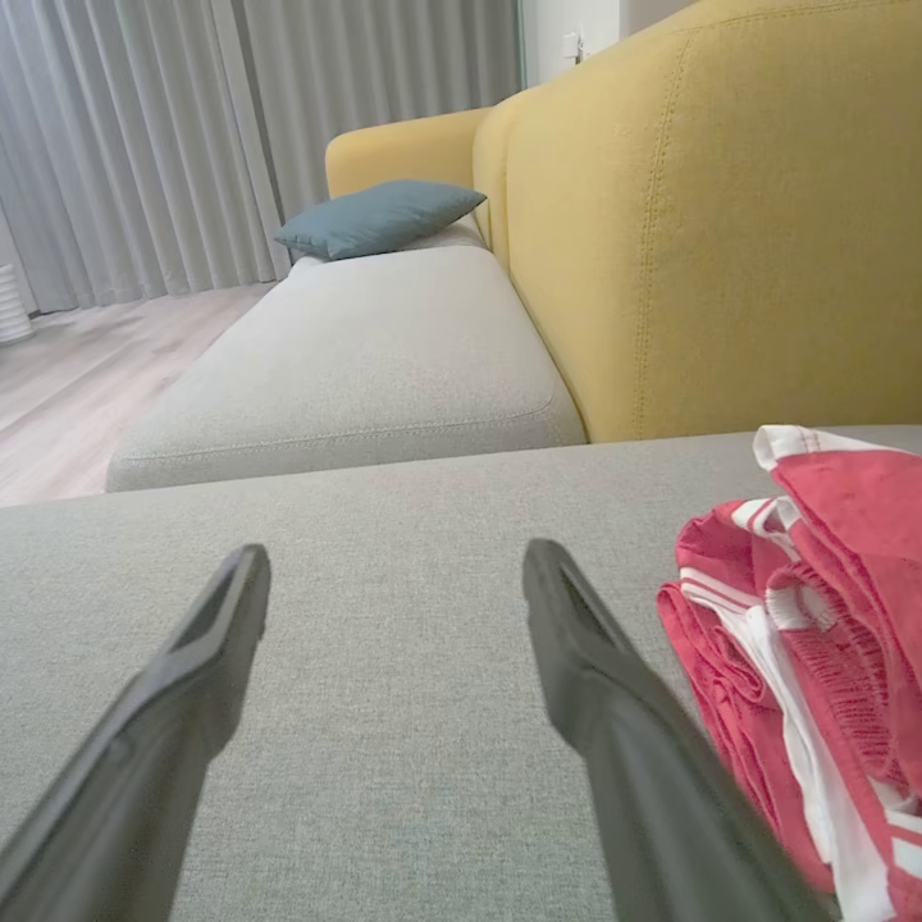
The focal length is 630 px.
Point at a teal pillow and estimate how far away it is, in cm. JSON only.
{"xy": [366, 222], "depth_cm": 163.3}
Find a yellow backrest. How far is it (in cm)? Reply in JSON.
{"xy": [753, 168], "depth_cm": 47.4}
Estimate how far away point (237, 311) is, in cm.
309.4
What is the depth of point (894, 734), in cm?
17.6
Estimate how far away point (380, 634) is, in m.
0.315
